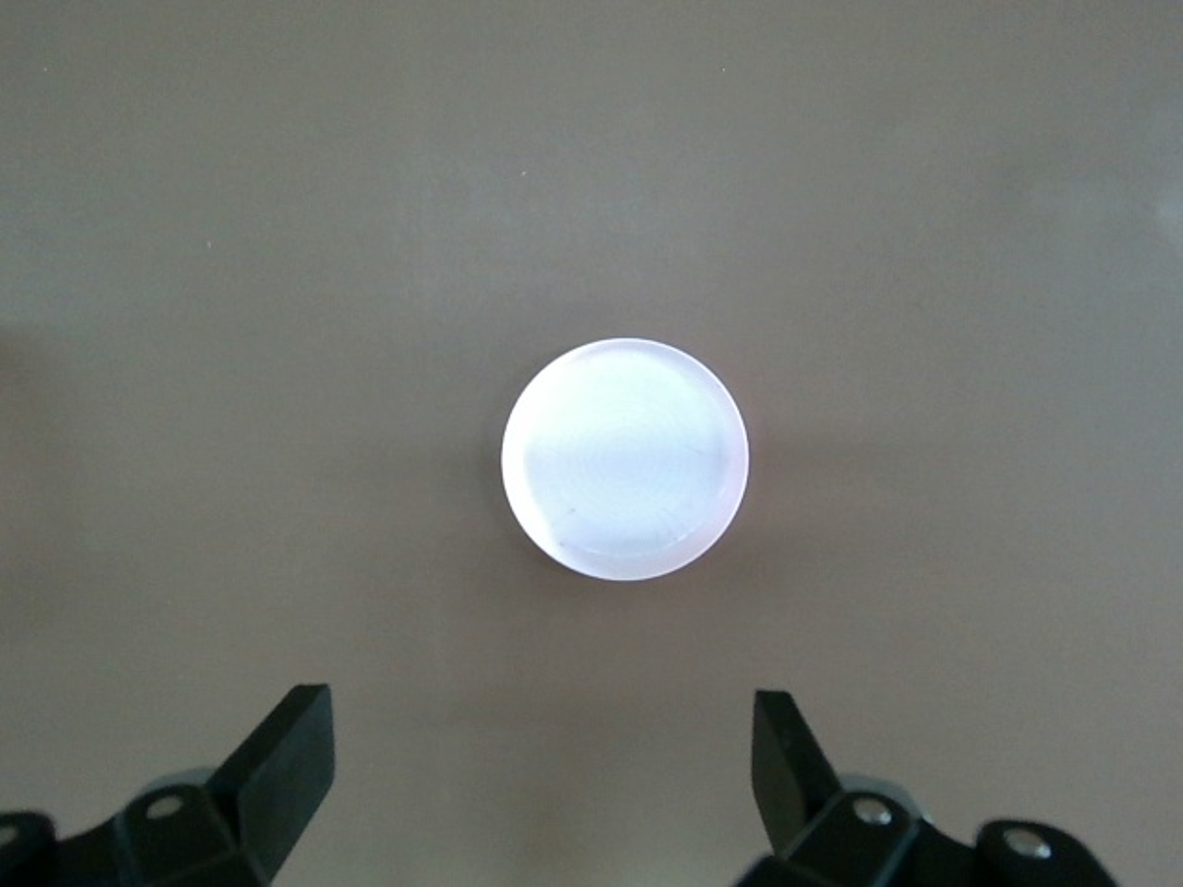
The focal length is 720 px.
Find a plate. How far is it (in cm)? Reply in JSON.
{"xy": [625, 438], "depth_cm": 54.4}
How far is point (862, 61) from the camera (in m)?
0.506
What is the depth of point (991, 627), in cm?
57.0
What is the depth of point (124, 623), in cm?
57.5
